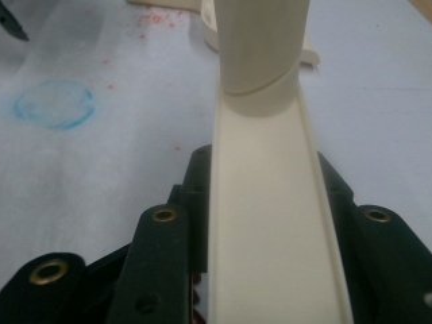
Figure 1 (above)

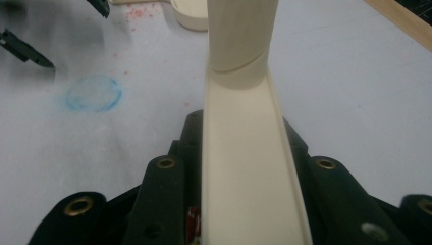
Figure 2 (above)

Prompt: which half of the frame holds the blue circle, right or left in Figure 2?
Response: left

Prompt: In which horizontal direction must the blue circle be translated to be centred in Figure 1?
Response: right

